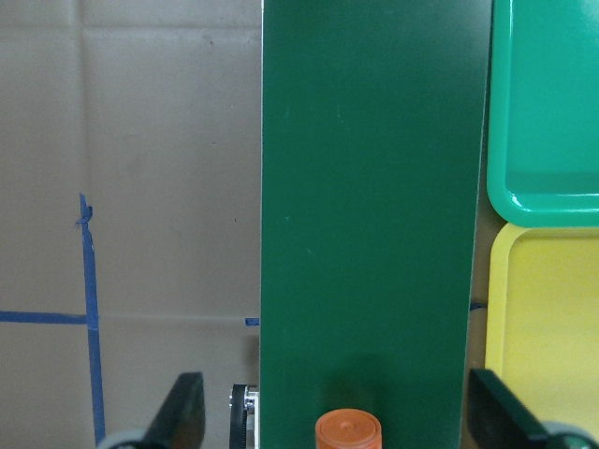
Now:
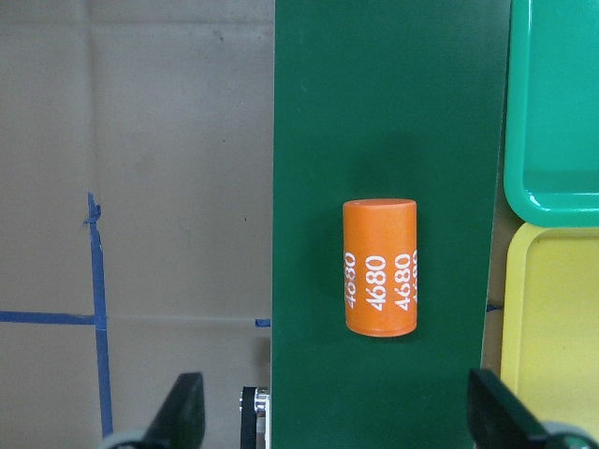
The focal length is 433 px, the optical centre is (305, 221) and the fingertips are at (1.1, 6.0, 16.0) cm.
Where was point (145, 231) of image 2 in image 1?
[136, 232]
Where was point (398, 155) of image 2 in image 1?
[382, 161]
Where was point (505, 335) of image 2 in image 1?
[489, 333]
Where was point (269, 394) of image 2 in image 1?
[258, 392]
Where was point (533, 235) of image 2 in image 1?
[516, 235]
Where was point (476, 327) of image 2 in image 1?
[459, 326]
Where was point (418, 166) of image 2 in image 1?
[401, 171]
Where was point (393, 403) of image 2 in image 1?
[380, 402]
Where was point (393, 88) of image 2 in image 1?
[376, 95]
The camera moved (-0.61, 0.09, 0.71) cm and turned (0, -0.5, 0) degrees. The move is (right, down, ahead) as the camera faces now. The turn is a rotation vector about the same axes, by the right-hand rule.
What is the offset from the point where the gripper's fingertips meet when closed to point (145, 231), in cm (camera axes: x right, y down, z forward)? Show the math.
Same point in image 1: (136, 232)
Lens distortion: small
With the camera's turn undone = (136, 232) rotated by (0, 0.5, 0) degrees = (140, 232)
Shift in x = 140 - 145 = -5 px, too small to triangulate
Depth ~ 37.1 cm
Right of the camera = (x - centre x) * depth / focal length = (145 - 305) * 37.1 / 433 = -13.7 cm
Down from the camera = (y - centre y) * depth / focal length = (231 - 221) * 37.1 / 433 = 0.9 cm
Offset = (right, down, depth) - fingertips = (-13.7, 0.9, 37.1) - (1.1, 6.0, 16.0) = (-14.8, -5.1, 21.1) cm
Between the fingers? no
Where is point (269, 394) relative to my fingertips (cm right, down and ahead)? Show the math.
Same point in image 1: (258, 392)
Lens distortion: small
With the camera's turn undone = (258, 392) rotated by (0, 0.5, 0) degrees = (262, 392)
Shift in x = 262 - 269 = -7 px, too small to triangulate
Depth ~ 31.6 cm
Right of the camera = (x - centre x) * depth / focal length = (269 - 305) * 31.6 / 433 = -2.6 cm
Down from the camera = (y - centre y) * depth / focal length = (394 - 221) * 31.6 / 433 = 12.6 cm
Offset = (right, down, depth) - fingertips = (-2.6, 12.6, 31.6) - (1.1, 6.0, 16.0) = (-3.7, 6.6, 15.6) cm
Between the fingers? no
